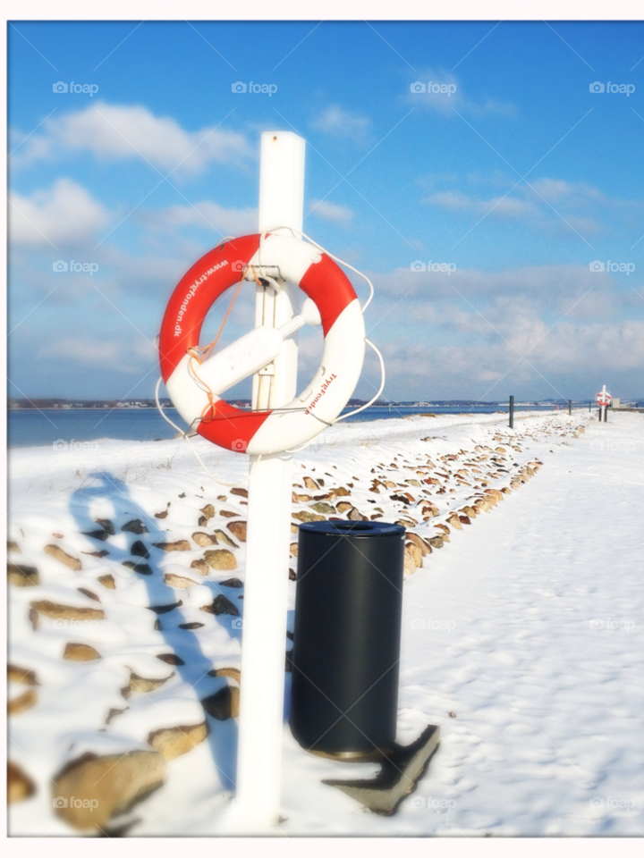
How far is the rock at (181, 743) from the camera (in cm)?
229.5
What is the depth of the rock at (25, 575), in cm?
296.5
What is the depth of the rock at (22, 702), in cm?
227.3
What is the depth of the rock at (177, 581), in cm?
350.4
